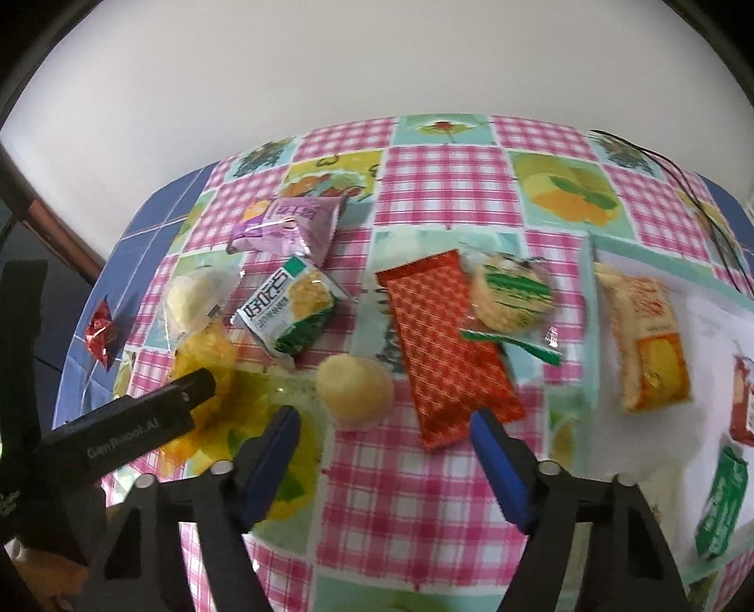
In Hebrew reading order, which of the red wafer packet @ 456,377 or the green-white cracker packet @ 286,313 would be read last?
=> the green-white cracker packet
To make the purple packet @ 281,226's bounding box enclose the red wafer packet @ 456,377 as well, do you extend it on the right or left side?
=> right
